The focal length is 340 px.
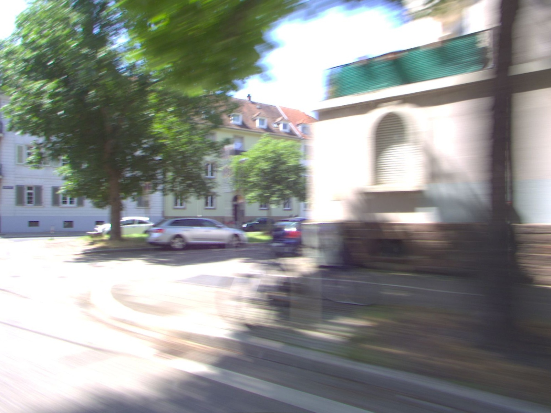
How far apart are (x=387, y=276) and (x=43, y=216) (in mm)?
31090

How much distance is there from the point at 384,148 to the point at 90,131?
44.4ft

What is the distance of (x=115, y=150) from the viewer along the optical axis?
14988mm

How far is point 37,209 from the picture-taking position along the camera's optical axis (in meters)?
28.5

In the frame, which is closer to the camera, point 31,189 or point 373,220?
point 373,220

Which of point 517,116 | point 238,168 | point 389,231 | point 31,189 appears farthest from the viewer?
point 31,189

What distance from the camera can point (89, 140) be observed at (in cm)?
1512

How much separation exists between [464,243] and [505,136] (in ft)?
15.4

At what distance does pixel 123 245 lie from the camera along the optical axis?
51.8 feet

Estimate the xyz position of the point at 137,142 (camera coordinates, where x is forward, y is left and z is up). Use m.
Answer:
(15.97, 6.59, 2.95)

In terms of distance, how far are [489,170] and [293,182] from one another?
19.5 meters

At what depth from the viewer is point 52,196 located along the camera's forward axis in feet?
95.3

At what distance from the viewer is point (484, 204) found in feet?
11.1

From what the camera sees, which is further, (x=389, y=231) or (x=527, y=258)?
(x=389, y=231)

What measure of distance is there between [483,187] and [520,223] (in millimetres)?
450

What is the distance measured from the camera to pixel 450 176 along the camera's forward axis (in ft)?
24.5

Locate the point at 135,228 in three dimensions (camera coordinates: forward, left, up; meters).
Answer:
(24.20, 10.17, -1.54)

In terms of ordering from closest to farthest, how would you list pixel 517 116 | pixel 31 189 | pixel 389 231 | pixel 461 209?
pixel 517 116 < pixel 461 209 < pixel 389 231 < pixel 31 189

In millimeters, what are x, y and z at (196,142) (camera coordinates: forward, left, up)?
(18577, 4373, 3388)

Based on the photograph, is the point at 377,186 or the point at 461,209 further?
the point at 377,186

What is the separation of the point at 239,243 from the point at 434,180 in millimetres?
10566

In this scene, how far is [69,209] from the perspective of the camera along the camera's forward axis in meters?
29.8

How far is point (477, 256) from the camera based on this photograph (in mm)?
3484
